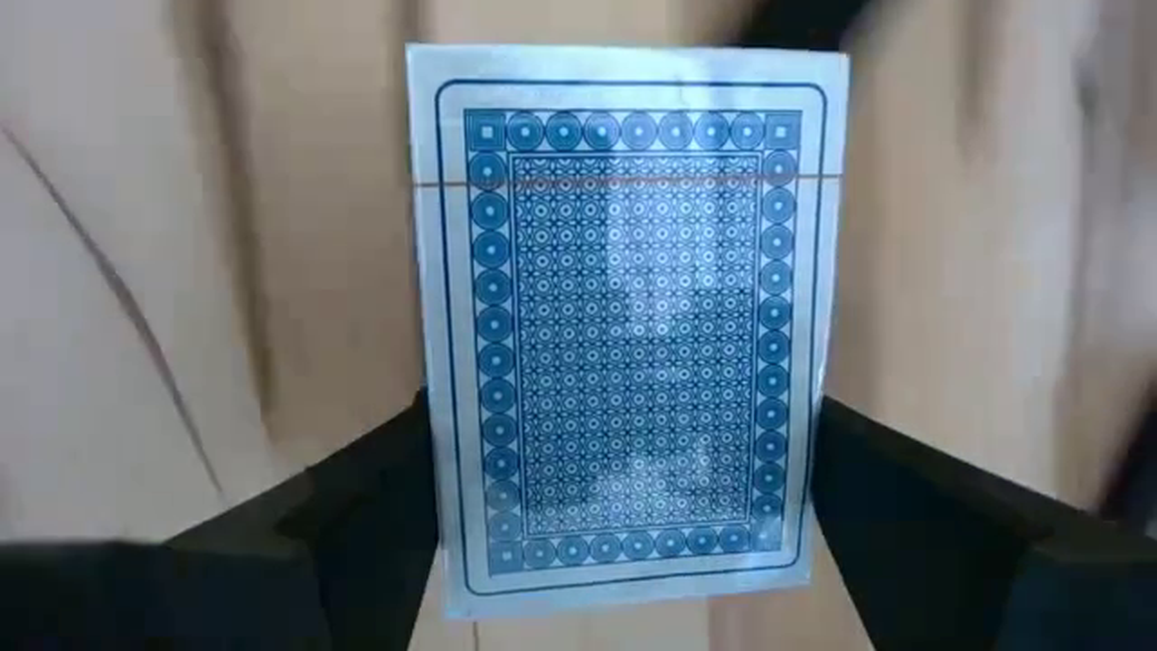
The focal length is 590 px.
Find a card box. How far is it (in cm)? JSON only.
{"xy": [630, 326], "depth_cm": 8.9}
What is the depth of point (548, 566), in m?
0.093
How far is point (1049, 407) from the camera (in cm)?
14.9
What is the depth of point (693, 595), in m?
0.097
